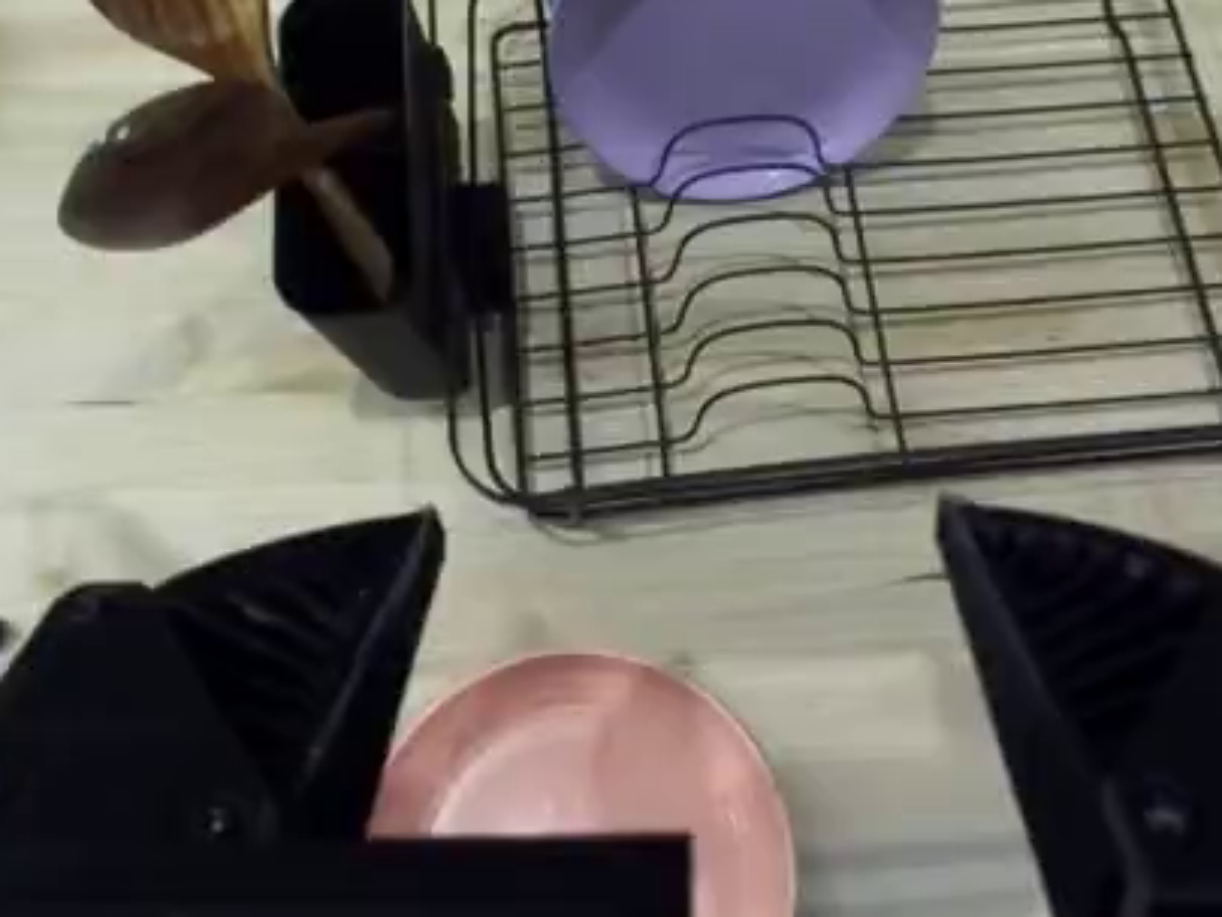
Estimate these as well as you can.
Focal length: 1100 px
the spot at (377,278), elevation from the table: 0.08 meters
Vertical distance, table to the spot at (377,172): 0.09 meters
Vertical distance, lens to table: 0.49 meters
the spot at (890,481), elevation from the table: 0.00 meters
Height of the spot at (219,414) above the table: 0.00 meters
